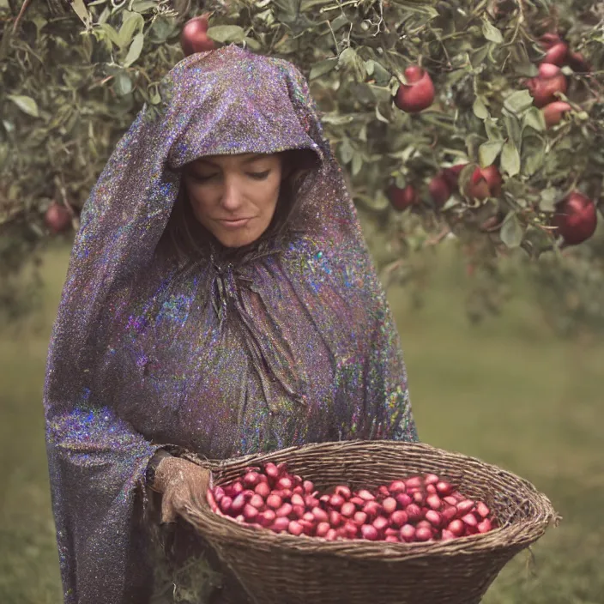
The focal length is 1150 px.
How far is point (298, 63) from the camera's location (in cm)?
331

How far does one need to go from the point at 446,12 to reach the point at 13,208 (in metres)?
1.59

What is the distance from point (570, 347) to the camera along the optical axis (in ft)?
38.1

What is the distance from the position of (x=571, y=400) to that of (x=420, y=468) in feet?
24.4

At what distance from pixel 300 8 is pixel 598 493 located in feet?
16.6

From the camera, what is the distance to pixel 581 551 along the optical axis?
5.89 m

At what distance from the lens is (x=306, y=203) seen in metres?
2.98

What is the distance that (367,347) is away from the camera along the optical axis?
2941 millimetres

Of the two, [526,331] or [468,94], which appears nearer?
[468,94]

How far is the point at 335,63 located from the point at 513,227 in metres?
0.70

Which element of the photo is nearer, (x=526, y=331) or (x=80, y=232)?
(x=80, y=232)

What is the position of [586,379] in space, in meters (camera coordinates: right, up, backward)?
(2.58, -0.70, -10.39)

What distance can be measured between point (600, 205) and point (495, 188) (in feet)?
1.26

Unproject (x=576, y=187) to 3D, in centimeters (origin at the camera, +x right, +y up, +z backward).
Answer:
(81, 34, -338)

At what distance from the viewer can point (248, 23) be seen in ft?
9.75

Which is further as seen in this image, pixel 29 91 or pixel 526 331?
pixel 526 331

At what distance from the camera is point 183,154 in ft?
8.50

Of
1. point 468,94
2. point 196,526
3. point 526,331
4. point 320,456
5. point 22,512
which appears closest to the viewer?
point 196,526

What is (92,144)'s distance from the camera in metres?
3.41

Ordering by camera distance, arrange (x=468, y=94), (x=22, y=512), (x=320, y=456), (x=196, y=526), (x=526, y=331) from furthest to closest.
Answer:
1. (x=526, y=331)
2. (x=22, y=512)
3. (x=468, y=94)
4. (x=320, y=456)
5. (x=196, y=526)

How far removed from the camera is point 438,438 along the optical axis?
27.3 feet

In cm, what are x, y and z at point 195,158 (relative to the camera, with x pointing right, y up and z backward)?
(-24, 32, -257)

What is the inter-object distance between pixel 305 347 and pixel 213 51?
75cm
